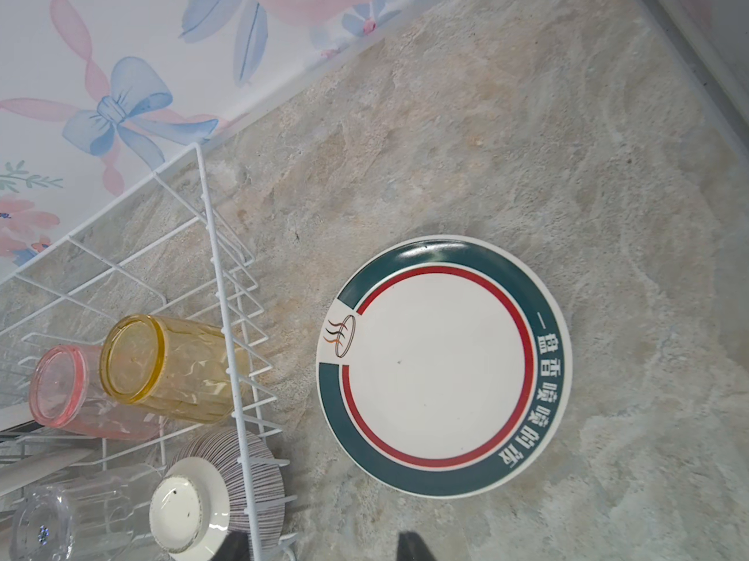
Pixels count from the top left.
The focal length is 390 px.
[request] Was the camera aimed too far right to have the pink tumbler centred?
[reply] yes
[request] In a 1x2 grid whose cells are indexed by decreasing x, which cell contains the pink tumbler, column 0 or column 1?
[reply] column 1
